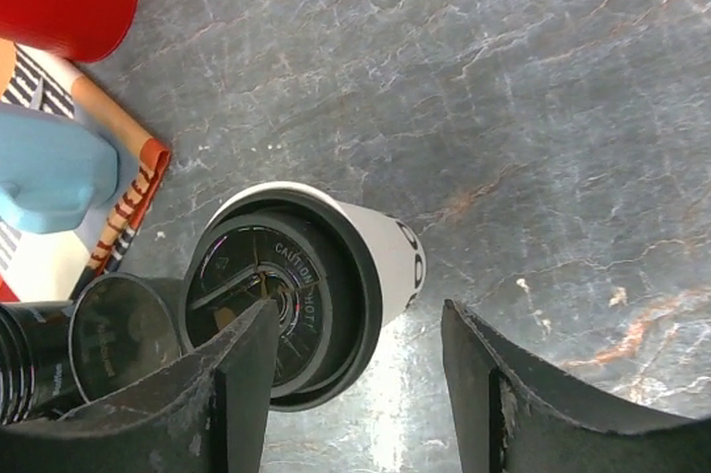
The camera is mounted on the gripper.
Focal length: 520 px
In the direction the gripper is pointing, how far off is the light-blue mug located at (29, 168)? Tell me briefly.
About 0.167 metres along the axis.
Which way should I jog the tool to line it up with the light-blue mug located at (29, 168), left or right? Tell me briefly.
It's left for the light-blue mug located at (29, 168).
